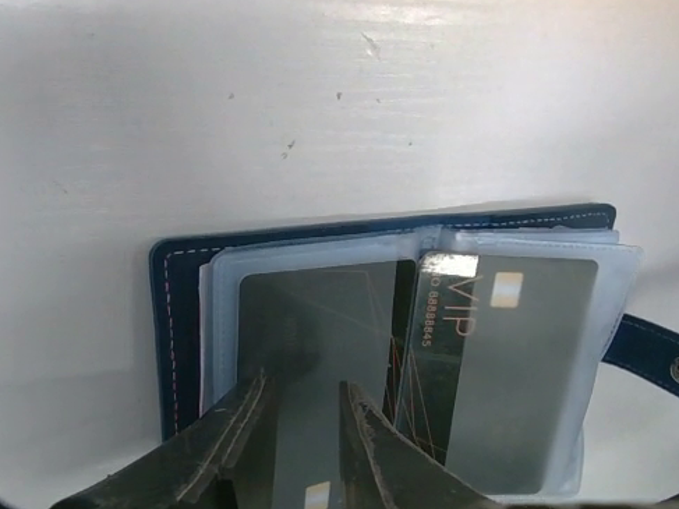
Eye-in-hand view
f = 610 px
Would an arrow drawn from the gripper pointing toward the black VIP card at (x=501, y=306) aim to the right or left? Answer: Right.
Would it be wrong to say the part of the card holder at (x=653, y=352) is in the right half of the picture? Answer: No.
